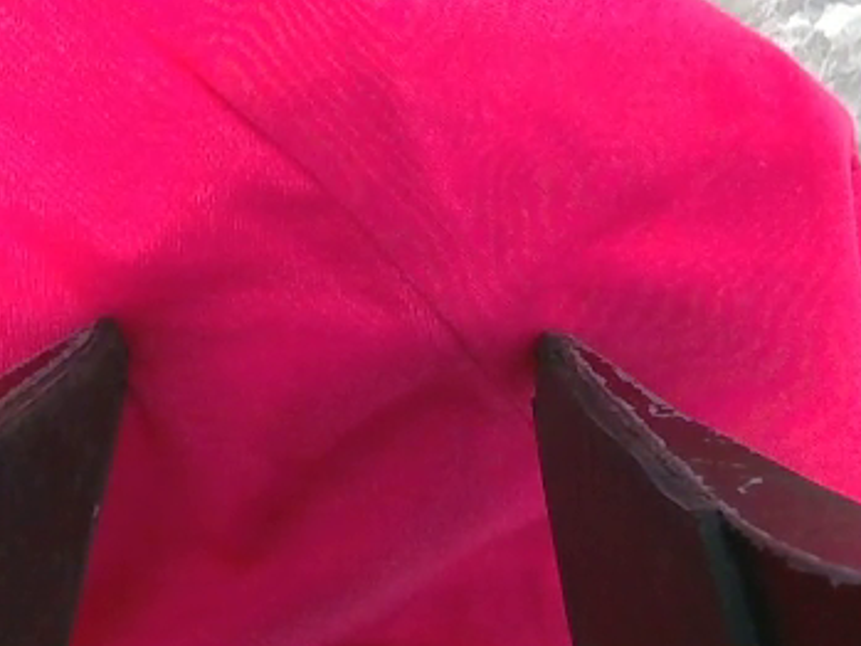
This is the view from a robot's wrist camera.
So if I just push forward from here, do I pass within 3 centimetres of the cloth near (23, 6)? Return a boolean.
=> false
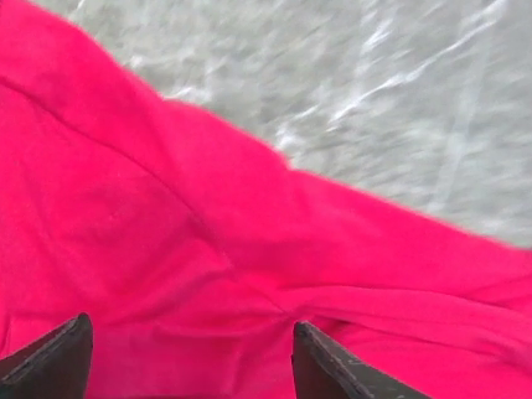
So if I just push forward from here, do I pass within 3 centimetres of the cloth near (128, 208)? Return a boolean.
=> false
